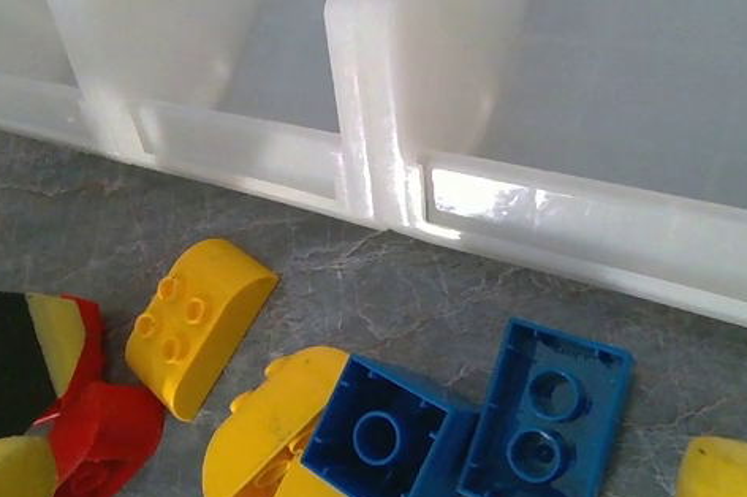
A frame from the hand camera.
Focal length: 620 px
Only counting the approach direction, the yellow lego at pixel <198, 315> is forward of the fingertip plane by 0.11 m.
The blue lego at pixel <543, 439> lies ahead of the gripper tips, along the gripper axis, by 0.05 m.
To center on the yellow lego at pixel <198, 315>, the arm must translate left.
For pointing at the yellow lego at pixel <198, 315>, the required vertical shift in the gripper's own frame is down.
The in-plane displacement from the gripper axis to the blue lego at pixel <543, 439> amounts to 0.05 m right and 0.05 m down.
